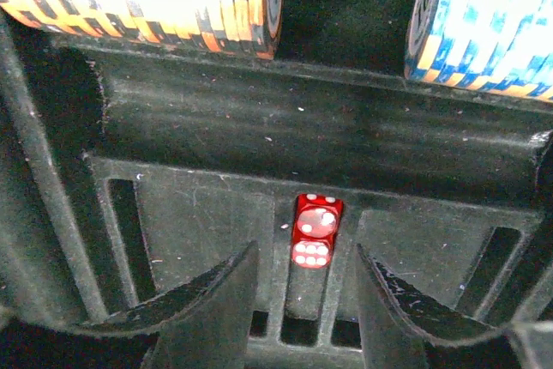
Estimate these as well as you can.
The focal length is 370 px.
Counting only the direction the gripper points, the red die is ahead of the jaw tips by 1.2 cm.
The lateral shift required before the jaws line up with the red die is 0.5 cm to the right.
